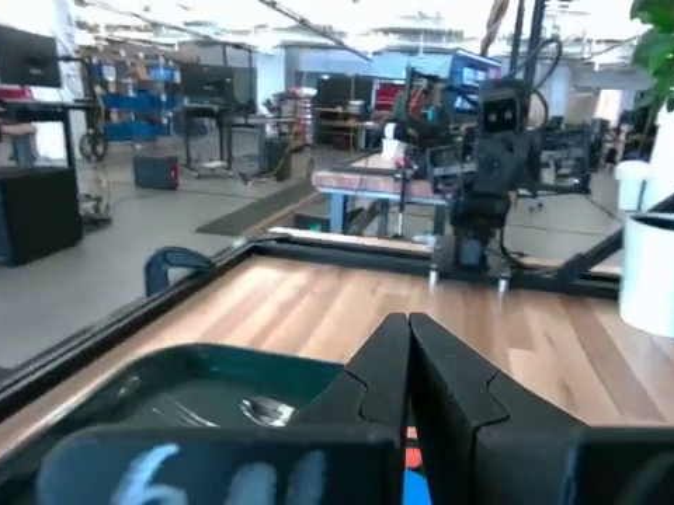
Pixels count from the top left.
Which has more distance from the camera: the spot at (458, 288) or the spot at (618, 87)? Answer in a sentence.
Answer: In this photo, of the spot at (618, 87) and the spot at (458, 288), the more distant one is the spot at (618, 87).
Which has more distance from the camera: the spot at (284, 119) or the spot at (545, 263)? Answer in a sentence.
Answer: In this photo, of the spot at (545, 263) and the spot at (284, 119), the more distant one is the spot at (284, 119).
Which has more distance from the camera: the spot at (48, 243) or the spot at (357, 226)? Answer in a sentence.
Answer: In this photo, of the spot at (357, 226) and the spot at (48, 243), the more distant one is the spot at (48, 243).
